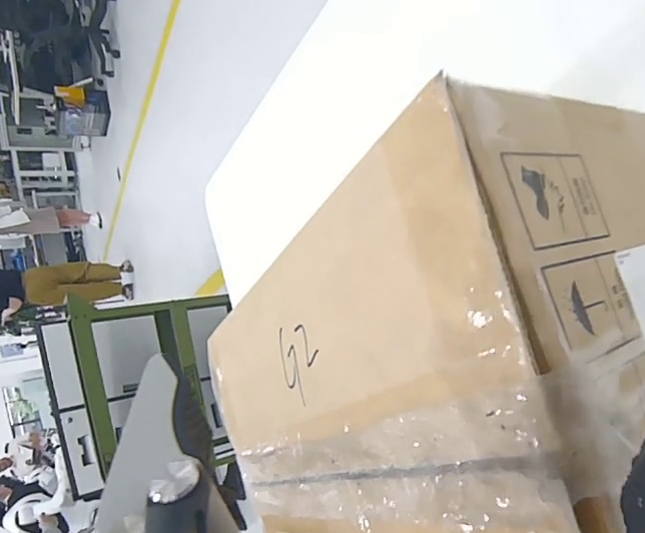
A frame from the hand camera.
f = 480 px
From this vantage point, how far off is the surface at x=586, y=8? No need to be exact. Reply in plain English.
In this image, the depth of the surface at x=586, y=8 is roughly 259 mm.

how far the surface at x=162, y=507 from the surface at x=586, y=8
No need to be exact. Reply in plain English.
The distance of the surface at x=162, y=507 from the surface at x=586, y=8 is about 311 mm.

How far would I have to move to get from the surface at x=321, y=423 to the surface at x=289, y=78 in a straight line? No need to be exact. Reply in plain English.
Straight-line distance, the surface at x=321, y=423 to the surface at x=289, y=78: 435 mm.

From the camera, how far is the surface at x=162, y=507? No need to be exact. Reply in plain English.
Looking through the camera, the surface at x=162, y=507 is about 80 mm away.

